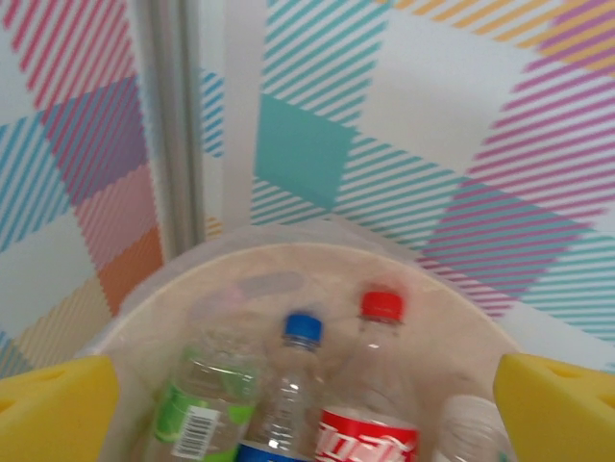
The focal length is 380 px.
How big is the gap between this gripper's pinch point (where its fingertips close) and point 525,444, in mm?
51

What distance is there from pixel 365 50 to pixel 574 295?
0.792ft

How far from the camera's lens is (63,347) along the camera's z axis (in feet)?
1.228

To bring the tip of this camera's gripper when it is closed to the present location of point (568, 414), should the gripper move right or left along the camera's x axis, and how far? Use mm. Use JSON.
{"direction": "right", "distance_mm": 49}

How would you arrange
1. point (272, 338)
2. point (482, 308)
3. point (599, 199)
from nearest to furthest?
point (599, 199)
point (272, 338)
point (482, 308)

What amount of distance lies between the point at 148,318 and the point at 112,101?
18.5cm

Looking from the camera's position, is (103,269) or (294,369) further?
(103,269)

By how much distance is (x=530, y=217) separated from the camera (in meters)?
0.268

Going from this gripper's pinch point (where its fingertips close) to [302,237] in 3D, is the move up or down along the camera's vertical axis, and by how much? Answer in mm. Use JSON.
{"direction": "up", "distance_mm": 32}

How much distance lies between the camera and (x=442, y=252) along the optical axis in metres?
0.322

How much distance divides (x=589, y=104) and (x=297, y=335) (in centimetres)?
24.0

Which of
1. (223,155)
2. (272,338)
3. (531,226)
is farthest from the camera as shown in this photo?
(223,155)

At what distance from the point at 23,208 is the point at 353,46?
0.853 ft

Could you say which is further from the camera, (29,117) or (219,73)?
(219,73)

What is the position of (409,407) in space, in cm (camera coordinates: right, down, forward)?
(6.8, 11.1, 23.7)

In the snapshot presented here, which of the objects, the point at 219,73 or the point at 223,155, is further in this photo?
the point at 223,155

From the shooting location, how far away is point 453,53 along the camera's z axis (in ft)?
0.758

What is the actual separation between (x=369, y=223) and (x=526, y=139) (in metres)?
0.140

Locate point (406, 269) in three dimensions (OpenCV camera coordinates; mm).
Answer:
(71, 25, 255)

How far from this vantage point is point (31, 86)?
0.236 meters

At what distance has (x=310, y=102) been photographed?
0.297 m

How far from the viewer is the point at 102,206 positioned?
1.112 feet

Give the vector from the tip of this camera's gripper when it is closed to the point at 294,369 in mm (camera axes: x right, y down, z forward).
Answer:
(-6, 67, 190)

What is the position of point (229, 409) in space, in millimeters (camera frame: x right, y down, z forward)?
(-42, 103, 218)

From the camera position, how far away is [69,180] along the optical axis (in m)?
0.294

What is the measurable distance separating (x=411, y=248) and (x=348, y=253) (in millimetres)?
100

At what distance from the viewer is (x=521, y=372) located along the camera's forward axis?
8.3 centimetres
